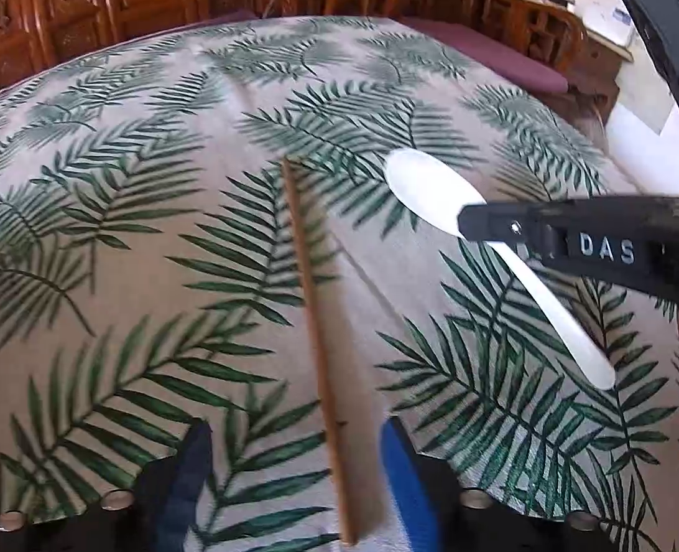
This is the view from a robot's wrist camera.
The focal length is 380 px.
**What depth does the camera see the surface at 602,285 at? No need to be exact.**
about 20 centimetres

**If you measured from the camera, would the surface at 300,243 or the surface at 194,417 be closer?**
the surface at 194,417

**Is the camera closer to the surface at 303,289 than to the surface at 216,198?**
yes

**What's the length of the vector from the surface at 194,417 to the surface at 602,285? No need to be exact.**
about 23 centimetres

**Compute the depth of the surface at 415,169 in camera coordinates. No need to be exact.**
about 19 centimetres

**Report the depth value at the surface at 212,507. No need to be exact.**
about 10 centimetres

